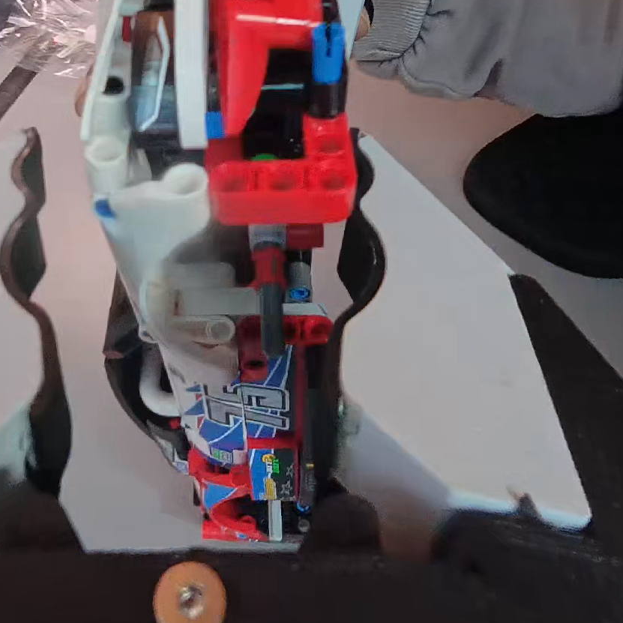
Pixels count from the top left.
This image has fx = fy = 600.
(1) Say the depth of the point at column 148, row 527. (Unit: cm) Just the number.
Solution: 30.8
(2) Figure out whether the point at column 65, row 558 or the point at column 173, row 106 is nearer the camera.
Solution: point at column 65, row 558
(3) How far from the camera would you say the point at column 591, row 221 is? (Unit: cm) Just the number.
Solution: 40.2
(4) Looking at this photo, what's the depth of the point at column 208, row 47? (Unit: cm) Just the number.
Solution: 9.6
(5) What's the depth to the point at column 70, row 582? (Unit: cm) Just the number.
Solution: 5.4
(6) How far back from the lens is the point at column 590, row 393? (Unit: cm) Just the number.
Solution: 8.4
